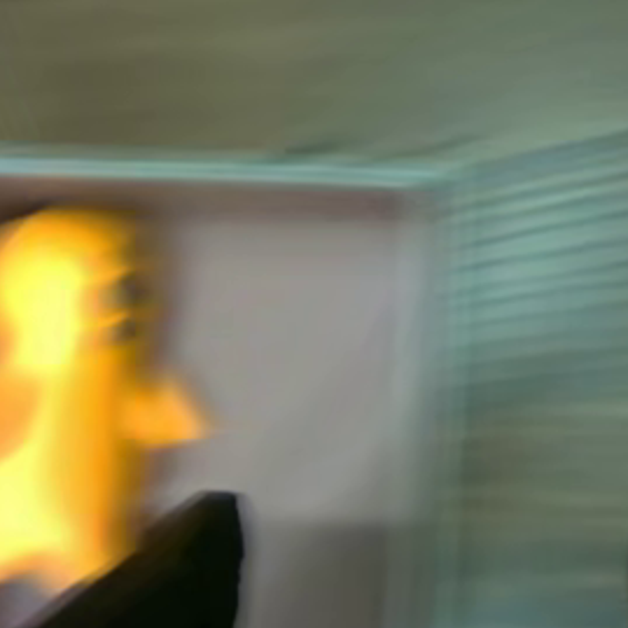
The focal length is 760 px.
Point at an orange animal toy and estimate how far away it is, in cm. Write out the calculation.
Pixel: (57, 412)
Endpoints: (60, 208), (60, 589)
Apparent size = 589 - 208 = 381 px
Physical size ~ 14.0 cm
Depth = focal length * physical size / apparent size = 760 * 14.0 / 381 = 27.9 cm
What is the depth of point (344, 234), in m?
0.33
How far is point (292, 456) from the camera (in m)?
0.32
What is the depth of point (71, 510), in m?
0.27
